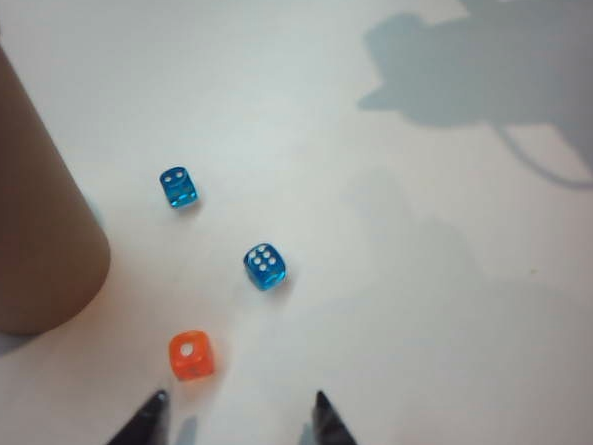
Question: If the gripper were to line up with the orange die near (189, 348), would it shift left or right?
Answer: left

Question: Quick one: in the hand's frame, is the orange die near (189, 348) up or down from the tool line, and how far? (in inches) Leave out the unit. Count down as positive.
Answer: 0.9

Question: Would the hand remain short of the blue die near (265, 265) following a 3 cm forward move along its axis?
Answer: yes

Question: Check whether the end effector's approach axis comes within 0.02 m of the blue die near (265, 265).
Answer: yes

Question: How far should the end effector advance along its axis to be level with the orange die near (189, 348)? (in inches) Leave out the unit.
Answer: 1.6

